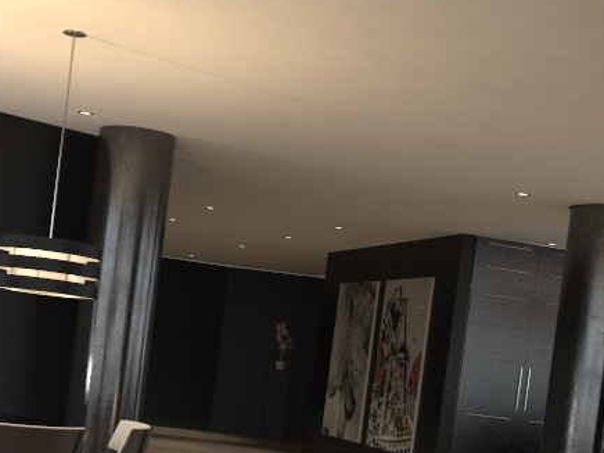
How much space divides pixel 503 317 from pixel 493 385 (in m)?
0.69

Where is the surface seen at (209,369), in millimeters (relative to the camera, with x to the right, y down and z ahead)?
(-1504, 2327, 19902)

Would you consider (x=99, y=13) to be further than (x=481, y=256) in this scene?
No

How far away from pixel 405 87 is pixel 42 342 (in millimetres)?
3591

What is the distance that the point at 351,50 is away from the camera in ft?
19.9

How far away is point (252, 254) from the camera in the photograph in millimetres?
17450

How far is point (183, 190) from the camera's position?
38.2 feet

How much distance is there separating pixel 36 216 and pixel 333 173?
2.36 m

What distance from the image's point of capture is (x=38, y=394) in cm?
878

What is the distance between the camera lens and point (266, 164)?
961 cm

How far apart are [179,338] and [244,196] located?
860 centimetres

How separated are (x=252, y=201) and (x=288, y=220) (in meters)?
1.26

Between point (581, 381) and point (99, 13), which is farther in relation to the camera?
point (581, 381)

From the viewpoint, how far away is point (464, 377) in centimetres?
1231

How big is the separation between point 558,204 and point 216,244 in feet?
24.2

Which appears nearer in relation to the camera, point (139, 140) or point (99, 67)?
point (99, 67)

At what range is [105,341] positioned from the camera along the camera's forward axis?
8462 mm

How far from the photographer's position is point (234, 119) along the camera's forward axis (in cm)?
802

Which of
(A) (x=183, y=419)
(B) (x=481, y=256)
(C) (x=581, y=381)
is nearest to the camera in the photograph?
(C) (x=581, y=381)

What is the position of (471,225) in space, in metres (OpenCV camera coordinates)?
(1.59, 0.00, 11.78)

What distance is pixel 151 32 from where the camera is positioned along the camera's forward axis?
6.11 meters

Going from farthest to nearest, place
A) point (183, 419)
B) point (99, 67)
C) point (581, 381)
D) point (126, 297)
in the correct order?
point (183, 419)
point (581, 381)
point (126, 297)
point (99, 67)

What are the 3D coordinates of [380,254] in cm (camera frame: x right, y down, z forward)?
(90, 33, 1431)
